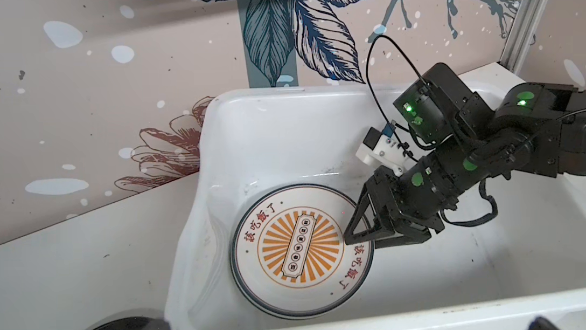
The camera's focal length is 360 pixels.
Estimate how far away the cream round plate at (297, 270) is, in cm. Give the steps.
Actual span ≈ 17.4 cm
Opposite edges: (273, 191), (324, 312)
Apparent span = sqrt((324 - 273)^2 + (312 - 191)^2) = 131 px
Distance = focal length * actual span / apparent span = 360 * 17.4 / 131 = 47.8 cm
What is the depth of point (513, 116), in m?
0.329
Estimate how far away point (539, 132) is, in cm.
31.7
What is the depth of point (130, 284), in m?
0.447
